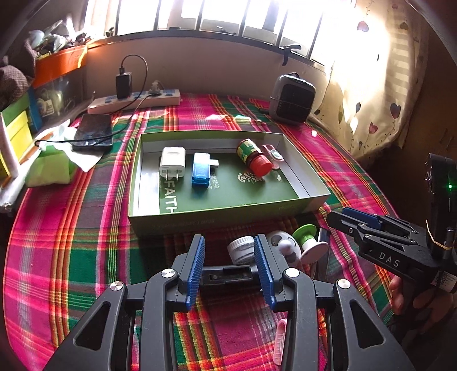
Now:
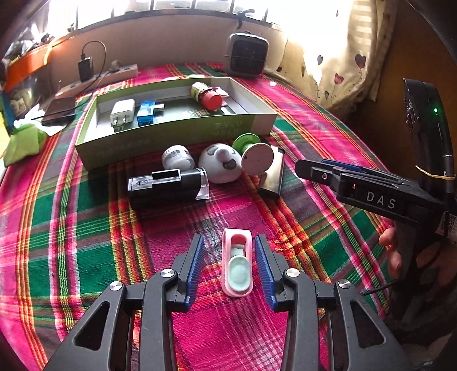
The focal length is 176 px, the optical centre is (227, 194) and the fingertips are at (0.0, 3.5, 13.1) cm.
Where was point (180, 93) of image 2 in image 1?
[230, 145]
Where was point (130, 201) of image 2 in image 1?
[201, 293]
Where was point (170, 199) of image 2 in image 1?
[237, 290]
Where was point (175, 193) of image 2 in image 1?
[243, 287]
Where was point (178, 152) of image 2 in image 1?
[248, 246]
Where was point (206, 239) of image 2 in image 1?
[265, 323]
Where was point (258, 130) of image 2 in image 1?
[311, 208]
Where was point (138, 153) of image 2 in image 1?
[198, 228]
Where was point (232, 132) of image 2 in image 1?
[289, 211]
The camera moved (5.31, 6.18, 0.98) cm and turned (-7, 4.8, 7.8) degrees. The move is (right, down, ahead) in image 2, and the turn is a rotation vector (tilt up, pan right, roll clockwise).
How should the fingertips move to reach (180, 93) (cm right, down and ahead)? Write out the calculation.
Same point in image 1: (230, 145)
Lens distortion: too large to triangulate
Estimated depth ≈ 25.9 cm
Right of the camera ≈ -8.1 cm
Down from the camera ≈ -17.3 cm
From the fingertips = (right, down, depth) - fingertips = (-8.1, -17.3, 25.9) - (0.0, 3.5, 13.1) = (-8.1, -20.8, 12.8) cm
Between the fingers? no
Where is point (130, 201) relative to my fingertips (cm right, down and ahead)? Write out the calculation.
Same point in image 1: (201, 293)
Lens distortion: too large to triangulate
Estimated depth ≈ 12.3 cm
Right of the camera ≈ -7.6 cm
Down from the camera ≈ 0.6 cm
From the fingertips = (right, down, depth) - fingertips = (-7.6, 0.6, 12.3) - (0.0, 3.5, 13.1) = (-7.6, -2.9, -0.8) cm
Between the fingers? no
